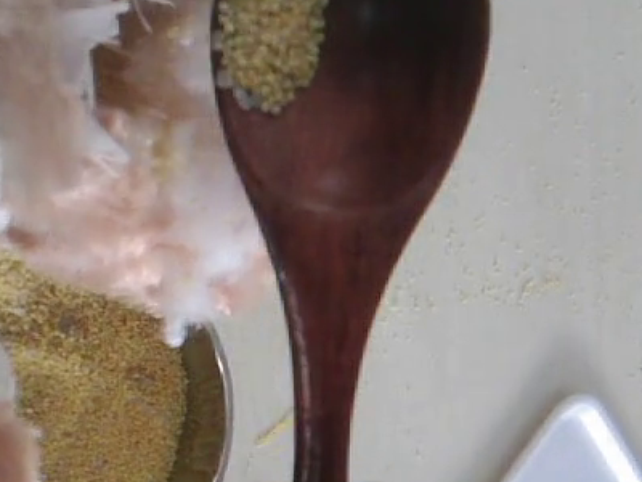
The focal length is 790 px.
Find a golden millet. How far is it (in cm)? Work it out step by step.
Location: (268, 39)
Edge pixels: (215, 41), (319, 50)
Apparent size = √((319 − 215)² + (50 − 41)²) = 104 px
Actual size ≈ 1.3 cm
Distance from the camera = focal length × actual size ÷ apparent size = 790 × 1.3 ÷ 104 = 9.9 cm
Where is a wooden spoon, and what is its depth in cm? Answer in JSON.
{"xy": [344, 171], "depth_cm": 10.3}
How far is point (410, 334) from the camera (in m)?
0.40
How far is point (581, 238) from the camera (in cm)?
45.9
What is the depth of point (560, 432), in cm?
47.8
